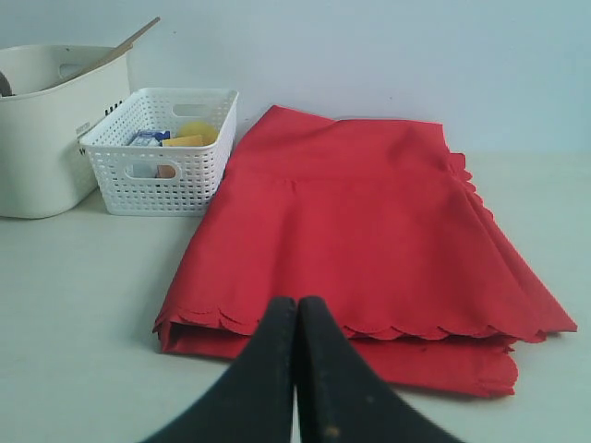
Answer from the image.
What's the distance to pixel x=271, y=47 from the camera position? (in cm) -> 61.8cm.
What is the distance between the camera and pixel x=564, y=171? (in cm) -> 62.2cm.
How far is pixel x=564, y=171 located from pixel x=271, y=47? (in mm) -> 430mm.
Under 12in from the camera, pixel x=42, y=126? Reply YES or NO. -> NO.
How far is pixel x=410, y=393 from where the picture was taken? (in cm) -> 32.2cm.
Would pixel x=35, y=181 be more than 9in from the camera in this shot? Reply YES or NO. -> YES.
